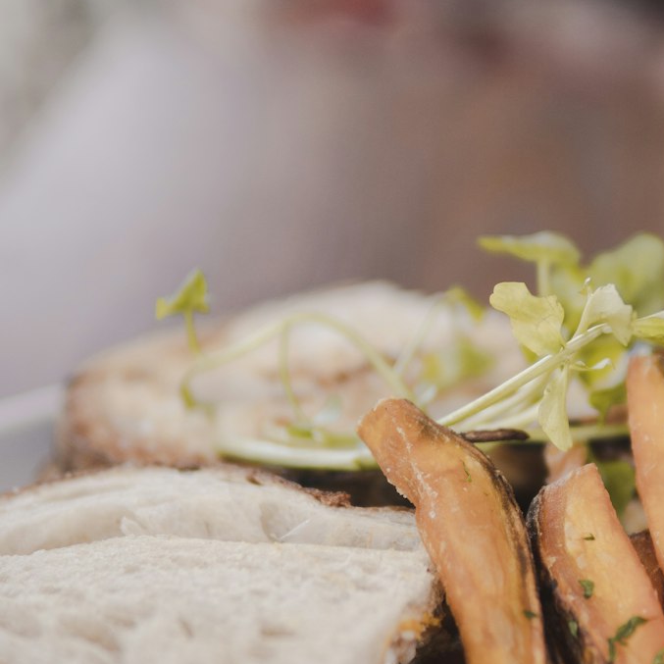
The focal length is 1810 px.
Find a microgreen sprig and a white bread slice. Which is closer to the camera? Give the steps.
Microgreen sprig: at (554, 353), depth ≈ 26.6 cm
White bread slice: at (253, 383), depth ≈ 31.6 cm
Comparison: 26.6 < 31.6
Closer: microgreen sprig
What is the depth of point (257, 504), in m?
0.263
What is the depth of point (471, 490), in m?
0.243
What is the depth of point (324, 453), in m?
0.282
